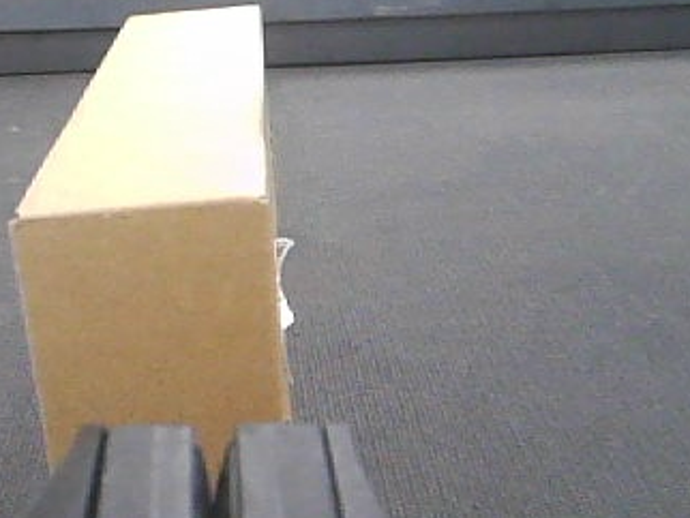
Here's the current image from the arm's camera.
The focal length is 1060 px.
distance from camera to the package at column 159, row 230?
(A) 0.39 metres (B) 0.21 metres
B
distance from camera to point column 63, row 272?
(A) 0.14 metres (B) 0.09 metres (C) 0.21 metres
C
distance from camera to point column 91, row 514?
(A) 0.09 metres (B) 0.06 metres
A
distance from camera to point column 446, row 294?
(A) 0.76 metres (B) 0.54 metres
B
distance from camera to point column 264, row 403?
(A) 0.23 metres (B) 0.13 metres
A
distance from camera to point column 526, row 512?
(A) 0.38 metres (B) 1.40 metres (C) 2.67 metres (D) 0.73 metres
A
